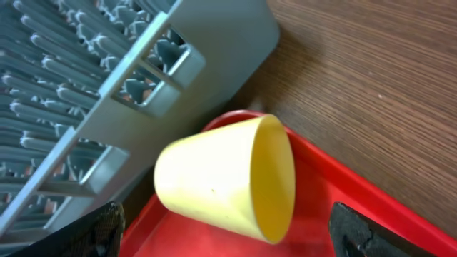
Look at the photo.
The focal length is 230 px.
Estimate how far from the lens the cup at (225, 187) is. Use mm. 124 mm
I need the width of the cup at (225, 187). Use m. 0.068 m
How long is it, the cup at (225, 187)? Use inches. 3.8 in
